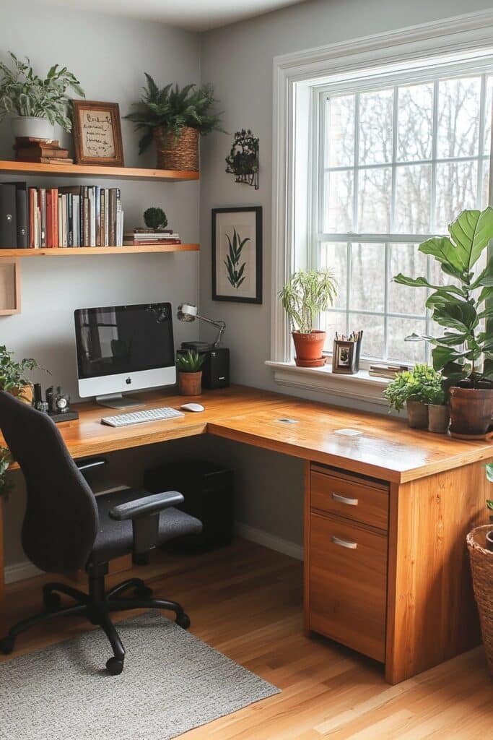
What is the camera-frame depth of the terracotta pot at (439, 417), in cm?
321.1
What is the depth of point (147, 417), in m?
3.506
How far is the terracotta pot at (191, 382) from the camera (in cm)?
402.0
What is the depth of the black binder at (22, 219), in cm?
346.3
